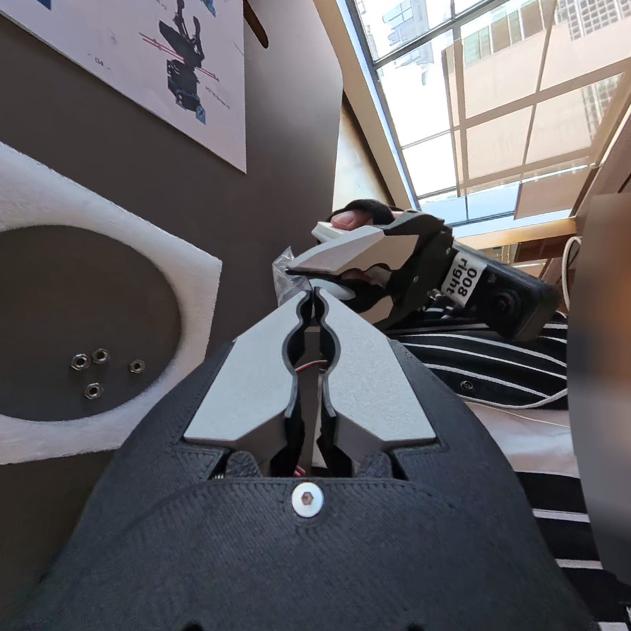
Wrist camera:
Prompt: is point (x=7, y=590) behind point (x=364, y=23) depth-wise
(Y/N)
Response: N

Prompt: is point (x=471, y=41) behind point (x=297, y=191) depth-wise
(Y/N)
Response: Y

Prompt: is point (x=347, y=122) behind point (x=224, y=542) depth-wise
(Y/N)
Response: Y

